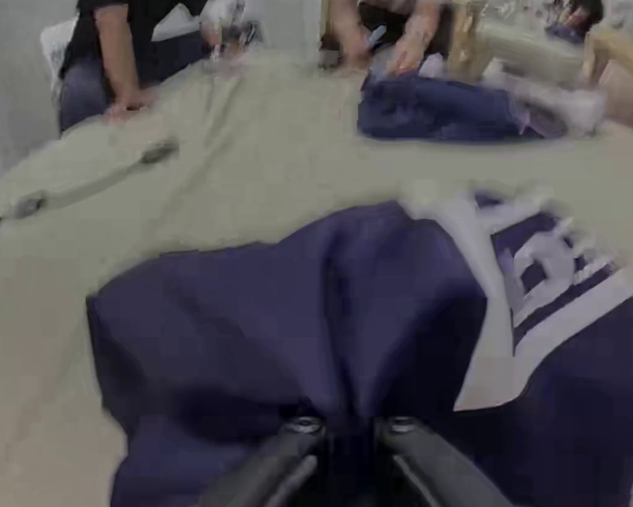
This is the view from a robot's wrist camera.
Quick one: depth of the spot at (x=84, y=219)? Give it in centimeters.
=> 42.6
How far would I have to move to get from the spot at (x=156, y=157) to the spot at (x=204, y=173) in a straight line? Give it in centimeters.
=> 12.4
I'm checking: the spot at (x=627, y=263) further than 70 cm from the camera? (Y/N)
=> N
